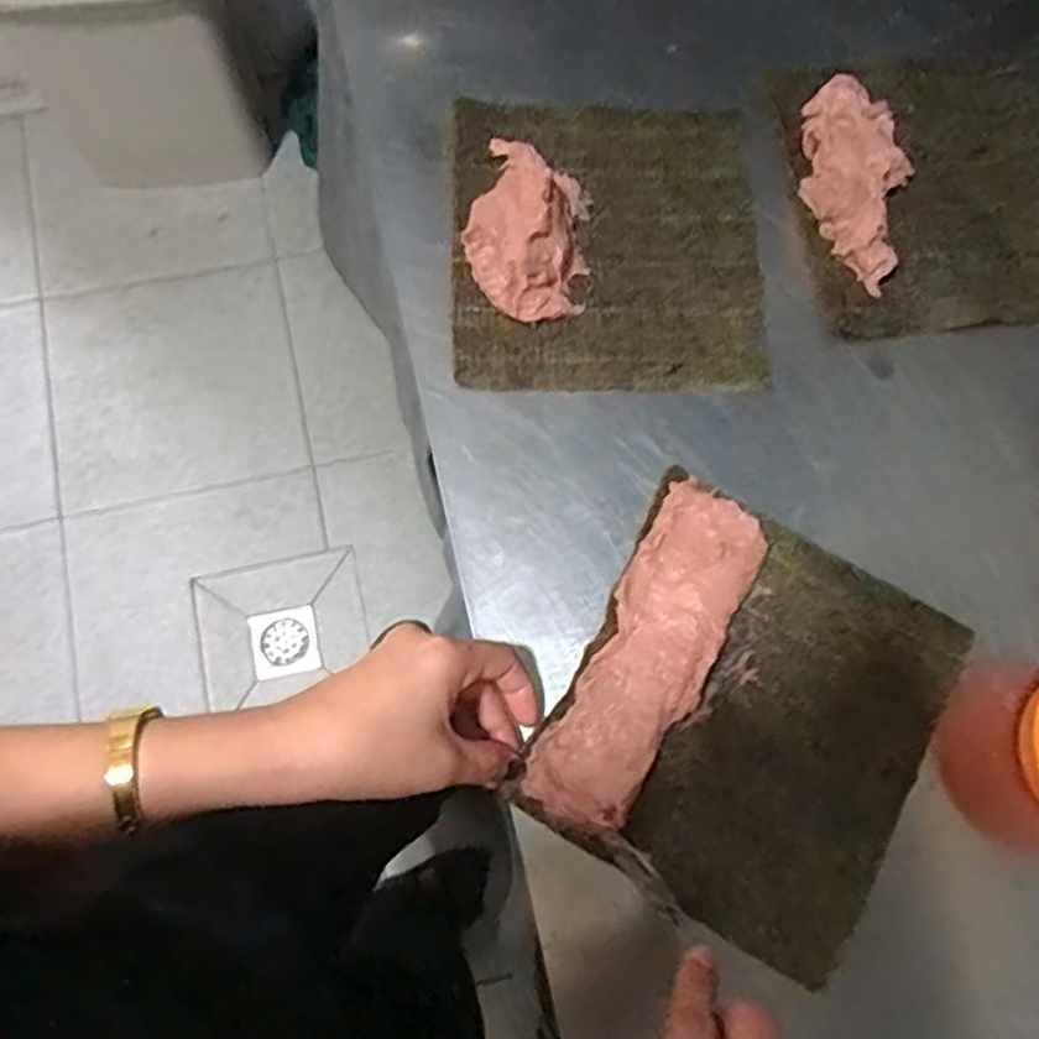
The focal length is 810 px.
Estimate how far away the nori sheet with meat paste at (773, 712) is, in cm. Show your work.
Edge pixels: (834, 554), (656, 906)
Physical size ~ 20.3 cm
Size in pixels = sqrt((834 - 656)**2 + (906 - 554)**2) = 394 px
Depth = focal length * physical size / size in pixels = 810 * 20.3 / 394 = 41.7 cm
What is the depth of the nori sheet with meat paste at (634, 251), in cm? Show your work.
Edge pixels: (452, 245), (757, 245)
Physical size ~ 18.3 cm
Size in pixels = 757 - 452 = 305 px
Depth = focal length * physical size / size in pixels = 810 * 18.3 / 305 = 48.6 cm
